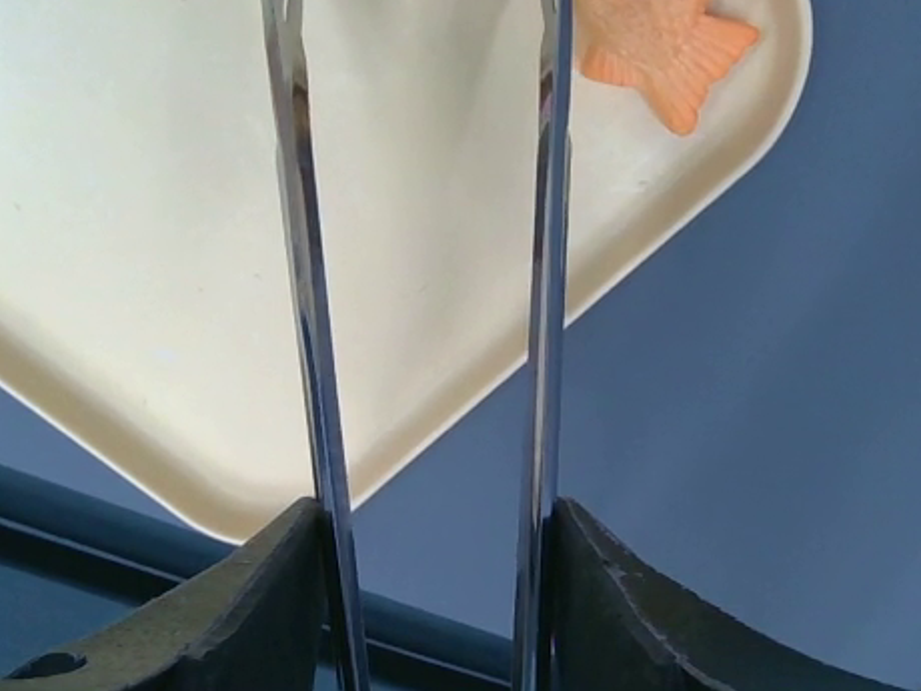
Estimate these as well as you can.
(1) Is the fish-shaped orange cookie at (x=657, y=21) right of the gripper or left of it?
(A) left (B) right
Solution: (B) right
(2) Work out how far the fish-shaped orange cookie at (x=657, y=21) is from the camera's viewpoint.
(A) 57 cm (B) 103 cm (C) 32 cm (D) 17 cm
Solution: (D) 17 cm
